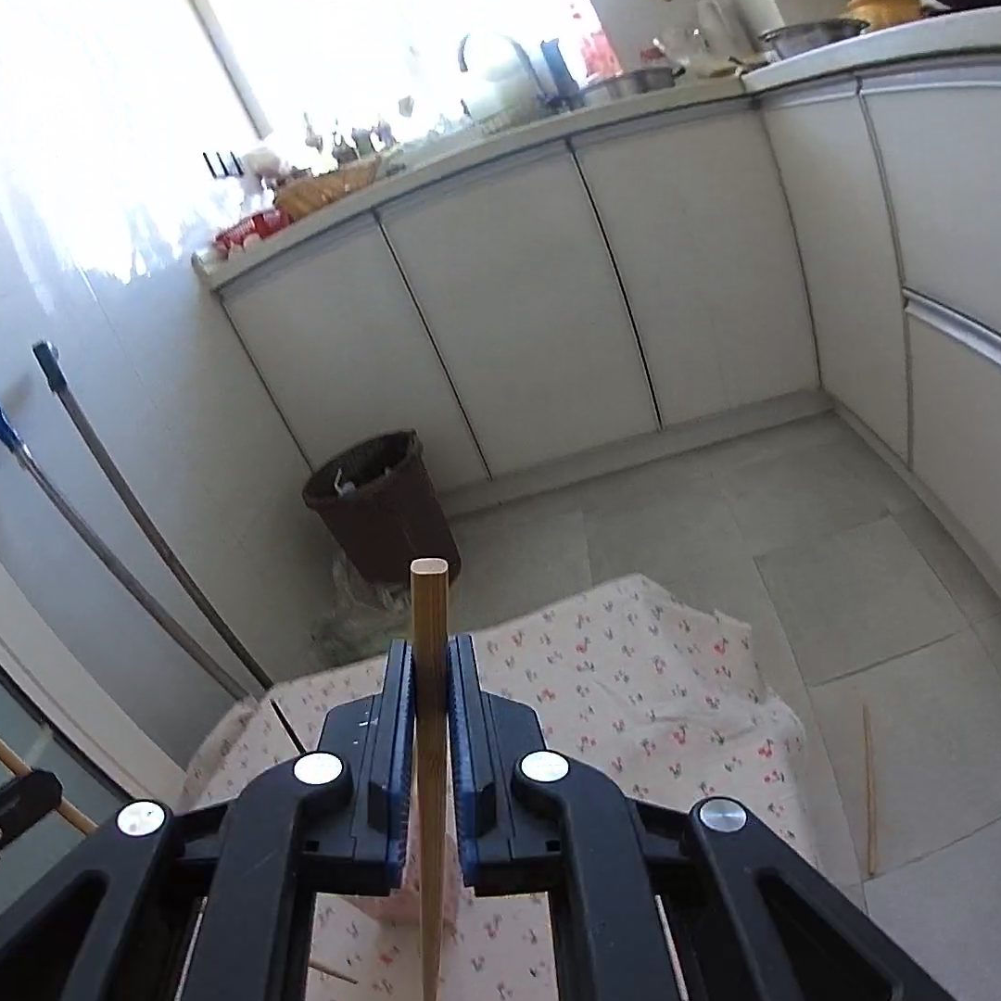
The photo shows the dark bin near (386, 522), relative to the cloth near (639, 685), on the left.
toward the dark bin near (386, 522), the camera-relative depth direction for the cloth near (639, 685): farther
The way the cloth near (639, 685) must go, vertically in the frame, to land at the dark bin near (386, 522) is up.
